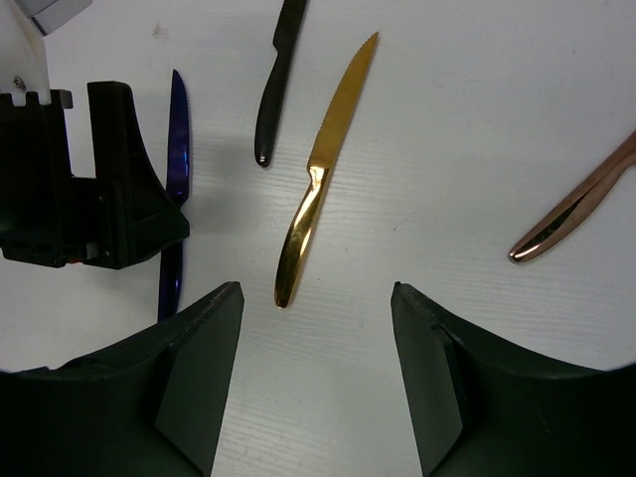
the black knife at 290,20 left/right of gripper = left
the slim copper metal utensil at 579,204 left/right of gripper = right
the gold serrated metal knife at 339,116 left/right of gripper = right
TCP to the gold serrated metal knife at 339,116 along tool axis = 17 centimeters
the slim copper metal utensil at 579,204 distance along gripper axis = 9 centimeters
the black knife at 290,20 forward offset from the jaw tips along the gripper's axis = 25 centimeters
